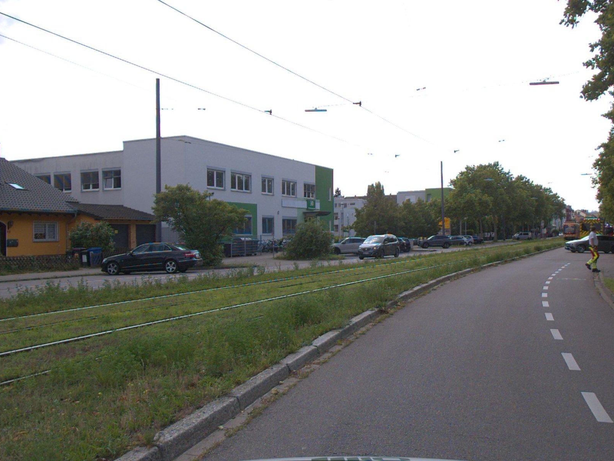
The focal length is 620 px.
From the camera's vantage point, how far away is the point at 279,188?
63.9 meters

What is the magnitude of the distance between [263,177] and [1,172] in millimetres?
25227

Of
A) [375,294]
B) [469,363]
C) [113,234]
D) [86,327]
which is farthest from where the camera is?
[113,234]

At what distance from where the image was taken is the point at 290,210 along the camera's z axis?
66.1m

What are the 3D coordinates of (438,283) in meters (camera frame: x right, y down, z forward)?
(3.86, 1.49, 18.12)

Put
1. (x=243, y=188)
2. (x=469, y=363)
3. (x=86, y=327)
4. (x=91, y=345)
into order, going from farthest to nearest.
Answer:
(x=243, y=188) > (x=86, y=327) > (x=91, y=345) > (x=469, y=363)

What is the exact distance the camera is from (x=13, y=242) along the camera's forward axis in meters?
39.2

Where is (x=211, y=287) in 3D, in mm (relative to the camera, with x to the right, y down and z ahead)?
(-2853, 1618, 18693)

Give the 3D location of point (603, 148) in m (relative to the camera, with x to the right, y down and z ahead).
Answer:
(25.21, -6.61, 51.88)

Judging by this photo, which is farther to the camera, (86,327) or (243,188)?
(243,188)

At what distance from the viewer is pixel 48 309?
13.4 meters

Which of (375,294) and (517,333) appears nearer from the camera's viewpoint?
(517,333)

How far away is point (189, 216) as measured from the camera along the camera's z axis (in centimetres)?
3552

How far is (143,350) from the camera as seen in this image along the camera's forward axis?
23.7 feet

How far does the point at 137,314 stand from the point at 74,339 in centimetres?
268

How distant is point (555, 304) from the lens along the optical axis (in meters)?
12.7

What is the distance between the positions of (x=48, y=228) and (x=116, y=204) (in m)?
11.5

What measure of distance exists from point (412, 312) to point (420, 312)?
179 mm

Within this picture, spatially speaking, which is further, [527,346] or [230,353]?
[527,346]

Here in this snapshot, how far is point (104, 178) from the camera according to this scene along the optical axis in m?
54.0

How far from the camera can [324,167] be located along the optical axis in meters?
73.7

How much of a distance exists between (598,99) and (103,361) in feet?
53.3

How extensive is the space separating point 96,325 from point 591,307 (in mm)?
9389
